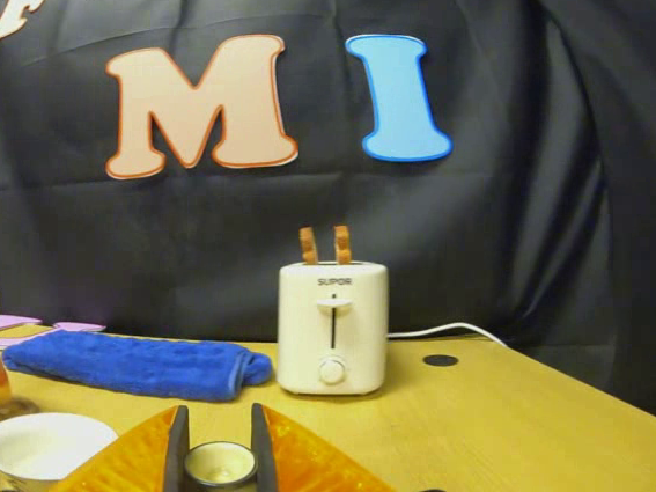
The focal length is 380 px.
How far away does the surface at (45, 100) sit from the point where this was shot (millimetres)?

Looks like 643mm.

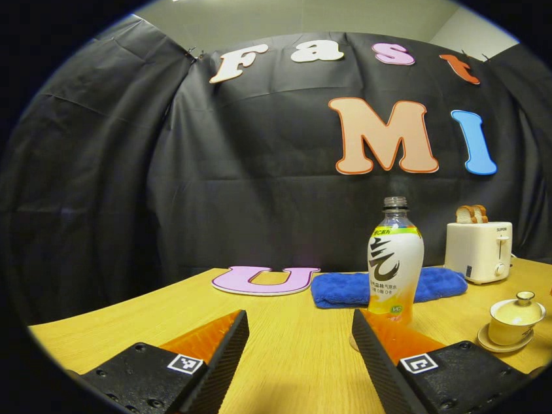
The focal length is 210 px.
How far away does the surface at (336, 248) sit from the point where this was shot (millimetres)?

Looks like 615mm.

